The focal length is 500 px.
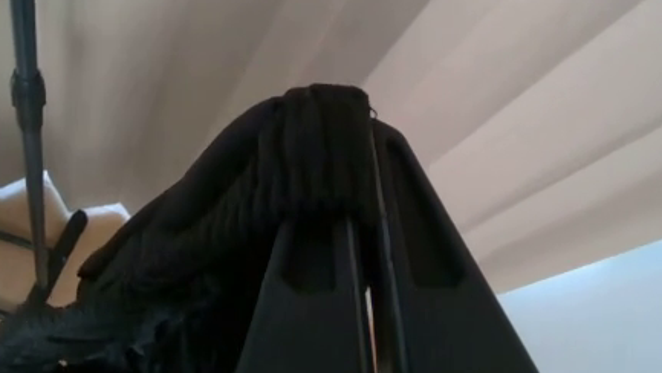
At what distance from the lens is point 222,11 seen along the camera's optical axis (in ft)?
2.122

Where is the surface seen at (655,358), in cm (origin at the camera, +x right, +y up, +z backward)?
(52.1, -27.5, -82.9)

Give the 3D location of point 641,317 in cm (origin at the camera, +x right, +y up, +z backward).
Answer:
(53.0, -22.2, -87.6)

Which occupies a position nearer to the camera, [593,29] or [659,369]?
[593,29]

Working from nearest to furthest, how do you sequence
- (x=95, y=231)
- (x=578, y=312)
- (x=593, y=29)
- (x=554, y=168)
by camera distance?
1. (x=593, y=29)
2. (x=554, y=168)
3. (x=578, y=312)
4. (x=95, y=231)

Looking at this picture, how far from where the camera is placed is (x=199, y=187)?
12.1 centimetres

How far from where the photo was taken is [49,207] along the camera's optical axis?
122.6 cm

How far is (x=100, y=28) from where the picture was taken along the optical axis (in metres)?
0.676

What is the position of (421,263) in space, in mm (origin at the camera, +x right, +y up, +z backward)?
(16, -14, -93)

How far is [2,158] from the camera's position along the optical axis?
42.39 inches

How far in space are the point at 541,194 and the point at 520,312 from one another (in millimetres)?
380

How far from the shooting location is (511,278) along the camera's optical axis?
1132 mm

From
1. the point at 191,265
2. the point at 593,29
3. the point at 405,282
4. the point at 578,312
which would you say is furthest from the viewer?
the point at 578,312

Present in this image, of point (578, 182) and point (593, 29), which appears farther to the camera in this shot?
point (578, 182)

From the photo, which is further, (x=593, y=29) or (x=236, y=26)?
(x=236, y=26)

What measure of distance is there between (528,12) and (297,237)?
54.0 cm

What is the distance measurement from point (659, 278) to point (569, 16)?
1.861 feet

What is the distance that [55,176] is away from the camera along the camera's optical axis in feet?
3.645

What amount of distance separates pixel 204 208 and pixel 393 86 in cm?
58.6

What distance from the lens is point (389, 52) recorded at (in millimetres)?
622

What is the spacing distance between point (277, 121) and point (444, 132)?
0.660 m

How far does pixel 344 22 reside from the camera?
24.06 inches

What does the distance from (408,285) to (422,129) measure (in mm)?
684
